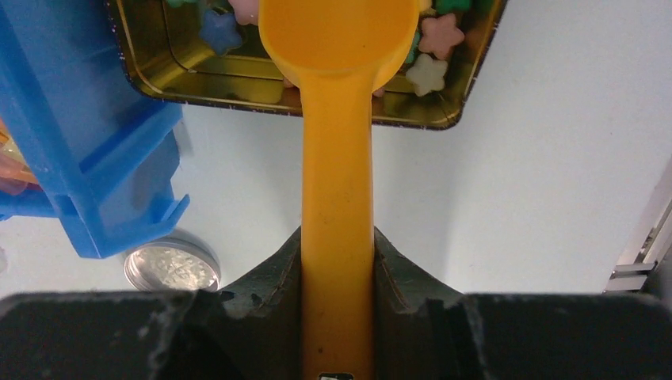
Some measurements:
### Camera-to-point at (40, 193) range?
1. 10 cm 2. 5 cm 3. 22 cm 4. 46 cm
3. 22 cm

### How far apart, point to point, are the point at (386, 106) and the point at (277, 256)?
1. 12 cm 2. 21 cm 3. 4 cm 4. 7 cm
1. 12 cm

### Depth comparison between the point at (235, 248) and the point at (277, 256): which is farther?
1. the point at (277, 256) 2. the point at (235, 248)
2. the point at (235, 248)

### Estimate how far from the lens the point at (386, 106) is.
1. 11 cm 2. 34 cm 3. 19 cm 4. 60 cm
3. 19 cm

### What's the range from the camera to the point at (179, 227)?
1. 21 cm 2. 10 cm 3. 30 cm 4. 14 cm
3. 30 cm

### How far is the point at (509, 173) from me, looking through this camera?
1. 245 cm 2. 54 cm 3. 115 cm 4. 25 cm
4. 25 cm

### Let me know the depth of the point at (542, 149).
1. 34 cm 2. 24 cm 3. 17 cm 4. 12 cm
2. 24 cm

